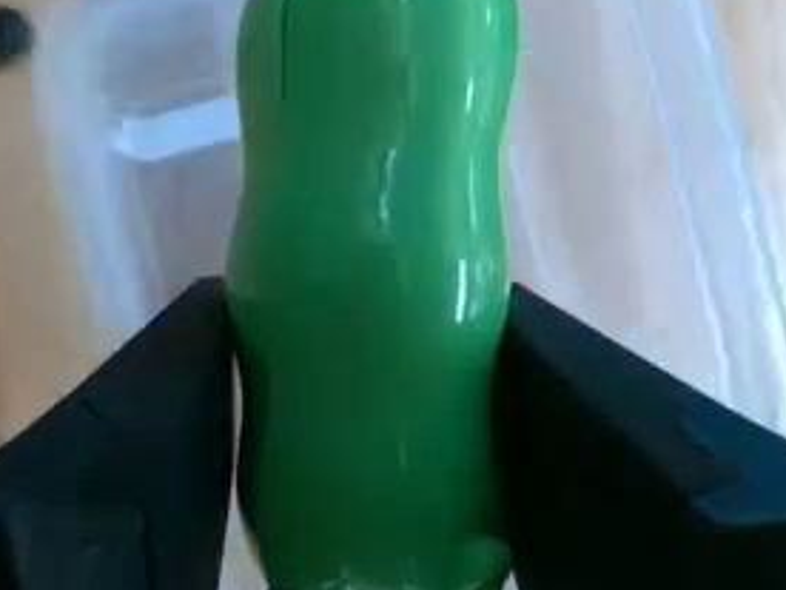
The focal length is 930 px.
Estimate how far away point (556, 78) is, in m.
0.306
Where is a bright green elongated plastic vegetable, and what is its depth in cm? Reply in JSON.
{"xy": [368, 286], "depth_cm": 8.8}
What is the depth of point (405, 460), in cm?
8.8
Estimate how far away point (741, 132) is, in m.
0.330
